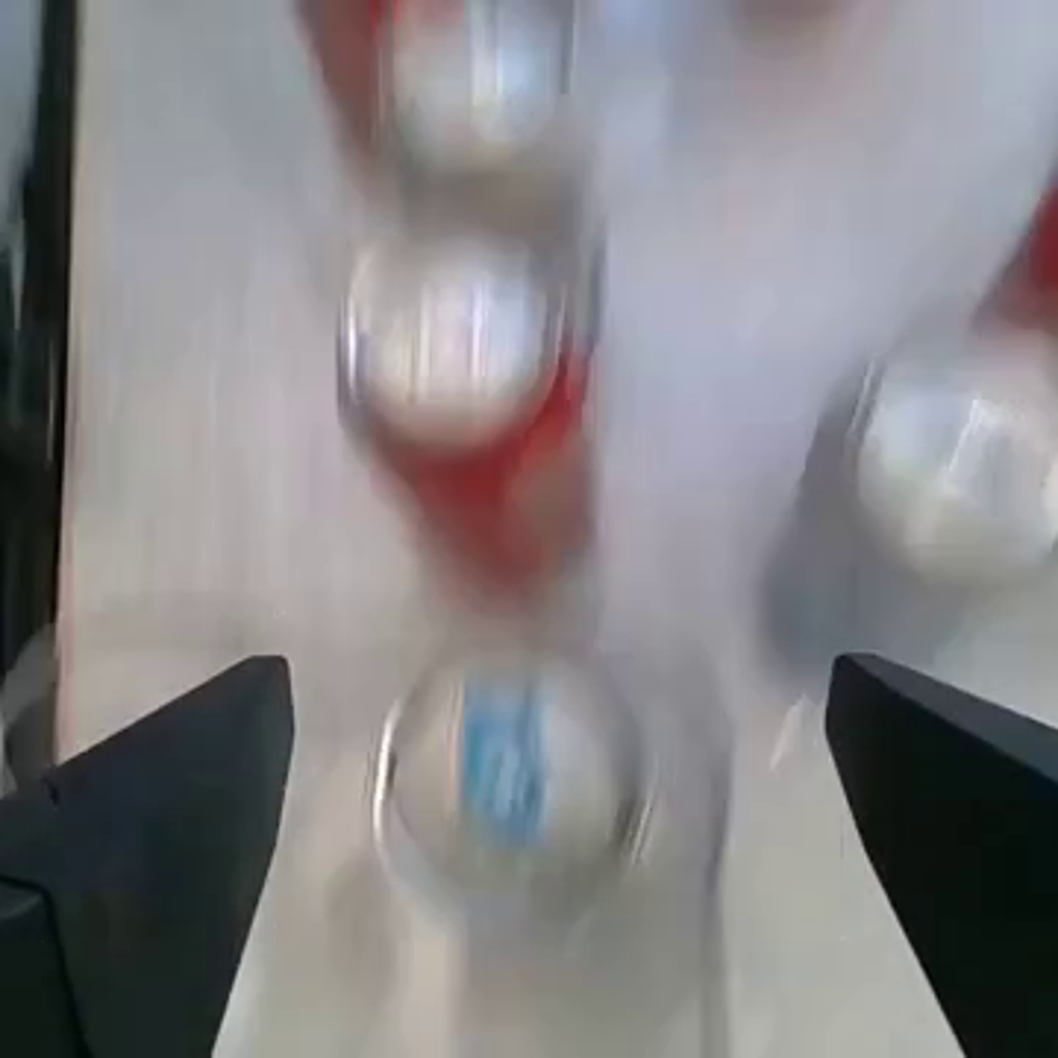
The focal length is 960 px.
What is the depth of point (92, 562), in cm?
36.1
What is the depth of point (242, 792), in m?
0.090
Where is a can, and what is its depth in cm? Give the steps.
Position in the image: (468, 324)
Edge pixels: (346, 409), (584, 414)
Apparent size = sqrt((584 - 346)**2 + (414 - 409)**2) = 238 px
Actual size ~ 5.9 cm
Depth = focal length * actual size / apparent size = 960 * 5.9 / 238 = 23.8 cm
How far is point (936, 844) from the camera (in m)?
0.086
